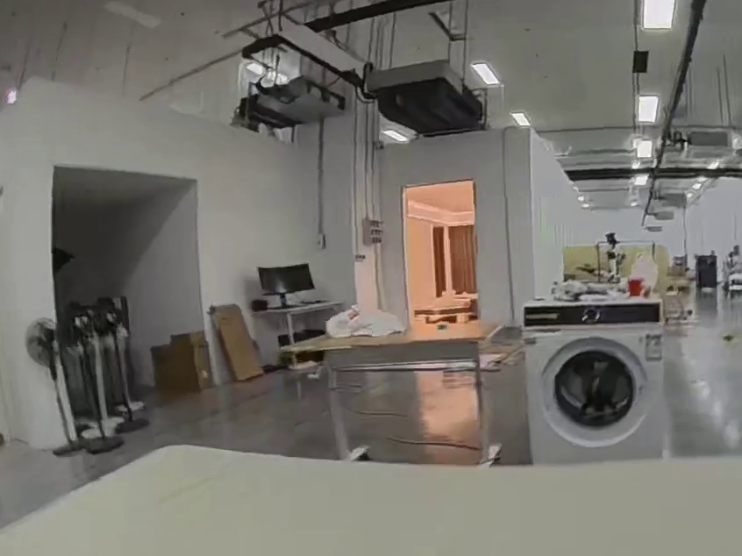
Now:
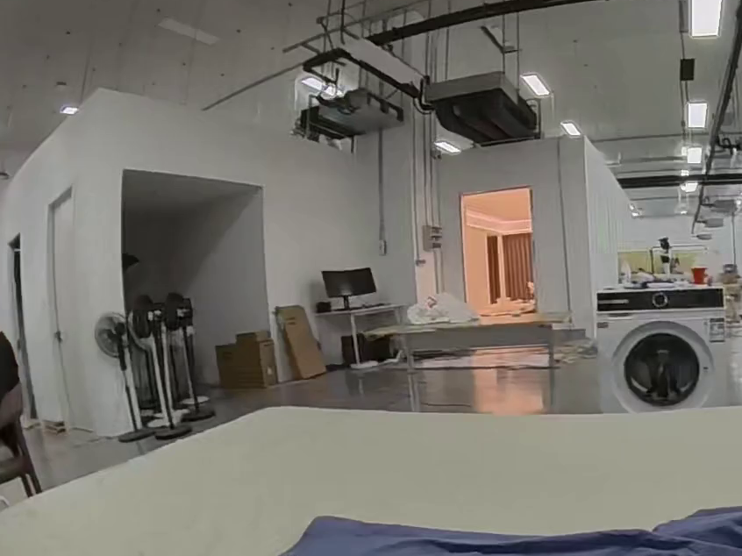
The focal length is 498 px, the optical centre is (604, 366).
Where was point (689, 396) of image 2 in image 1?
[625, 415]
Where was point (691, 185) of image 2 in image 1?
[641, 178]
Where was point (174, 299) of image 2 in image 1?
[105, 303]
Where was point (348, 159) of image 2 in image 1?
[288, 149]
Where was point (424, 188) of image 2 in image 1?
[364, 180]
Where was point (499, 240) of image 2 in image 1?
[444, 231]
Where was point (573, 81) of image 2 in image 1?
[522, 71]
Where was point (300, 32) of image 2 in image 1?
[242, 16]
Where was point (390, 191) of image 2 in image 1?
[330, 183]
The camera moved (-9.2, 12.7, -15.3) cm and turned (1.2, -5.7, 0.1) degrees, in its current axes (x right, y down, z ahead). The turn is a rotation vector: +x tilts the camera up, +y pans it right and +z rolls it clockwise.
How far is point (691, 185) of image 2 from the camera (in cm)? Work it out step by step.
Match in image 1: (641, 178)
Lens distortion: too large to triangulate
Depth by eye ~ 801.4 cm
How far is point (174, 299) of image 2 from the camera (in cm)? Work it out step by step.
Match in image 1: (105, 303)
Lens distortion: too large to triangulate
Depth by eye ~ 335.4 cm
